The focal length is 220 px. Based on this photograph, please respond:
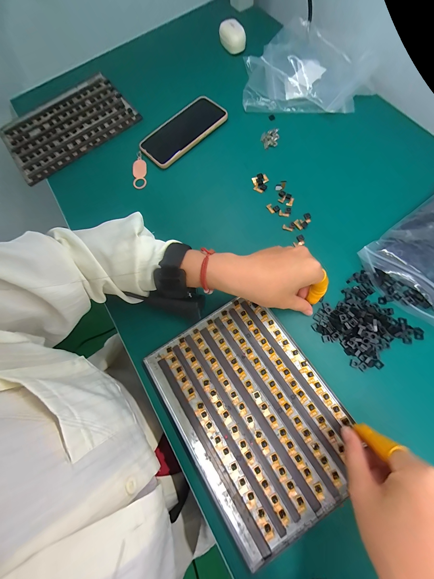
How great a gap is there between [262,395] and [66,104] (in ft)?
2.157

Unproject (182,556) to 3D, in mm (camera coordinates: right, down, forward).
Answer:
(-44, 345, 287)

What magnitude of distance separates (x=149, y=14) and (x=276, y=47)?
0.298m

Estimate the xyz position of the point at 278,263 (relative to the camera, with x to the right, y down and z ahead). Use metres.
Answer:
(0.067, -0.028, 0.241)

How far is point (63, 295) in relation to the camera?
0.221 metres

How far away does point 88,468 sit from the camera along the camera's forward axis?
171mm

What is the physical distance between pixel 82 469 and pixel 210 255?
213 millimetres

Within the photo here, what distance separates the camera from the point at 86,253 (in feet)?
0.788

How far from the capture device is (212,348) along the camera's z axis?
30.0cm

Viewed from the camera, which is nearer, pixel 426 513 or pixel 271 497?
pixel 426 513

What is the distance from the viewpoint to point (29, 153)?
1.389 feet

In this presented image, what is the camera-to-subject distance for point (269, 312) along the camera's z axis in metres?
0.307

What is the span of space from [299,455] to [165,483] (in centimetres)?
17.4

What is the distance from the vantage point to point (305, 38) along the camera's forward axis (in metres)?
0.428

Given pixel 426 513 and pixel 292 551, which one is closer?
pixel 426 513

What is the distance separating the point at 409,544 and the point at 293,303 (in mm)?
196

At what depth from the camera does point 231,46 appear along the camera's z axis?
459 millimetres

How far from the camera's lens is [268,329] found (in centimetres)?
30.1

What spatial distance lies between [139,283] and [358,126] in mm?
479

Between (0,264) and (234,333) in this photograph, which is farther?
(234,333)

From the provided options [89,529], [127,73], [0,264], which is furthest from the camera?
[127,73]

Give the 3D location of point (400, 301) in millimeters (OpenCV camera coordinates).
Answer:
(239, 16, 289)

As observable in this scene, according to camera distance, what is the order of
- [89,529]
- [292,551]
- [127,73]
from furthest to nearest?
[127,73] > [292,551] > [89,529]
